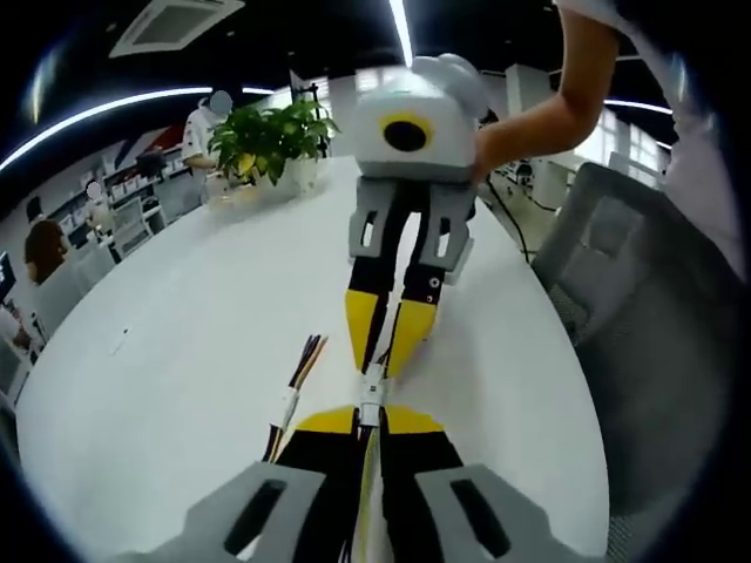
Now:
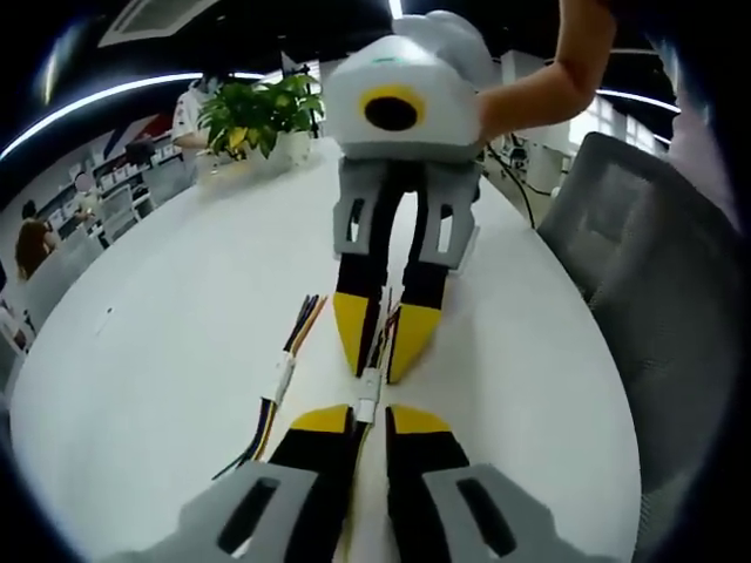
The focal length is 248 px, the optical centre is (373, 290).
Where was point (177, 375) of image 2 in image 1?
[196, 400]
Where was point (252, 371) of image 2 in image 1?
[263, 400]
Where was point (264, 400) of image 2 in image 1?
[272, 427]
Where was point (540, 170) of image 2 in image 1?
[545, 186]
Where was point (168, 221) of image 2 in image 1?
[180, 240]
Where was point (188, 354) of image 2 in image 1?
[205, 382]
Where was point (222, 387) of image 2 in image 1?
[236, 413]
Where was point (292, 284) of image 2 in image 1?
[298, 322]
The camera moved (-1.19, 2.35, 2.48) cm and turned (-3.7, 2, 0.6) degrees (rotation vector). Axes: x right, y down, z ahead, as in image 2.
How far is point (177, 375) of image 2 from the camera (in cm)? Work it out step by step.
Same point in image 1: (196, 400)
Lens distortion: too large to triangulate
Depth ≈ 14.0 cm
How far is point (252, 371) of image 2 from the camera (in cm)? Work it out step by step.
Same point in image 1: (263, 400)
Lens distortion: too large to triangulate
Depth ≈ 14.7 cm
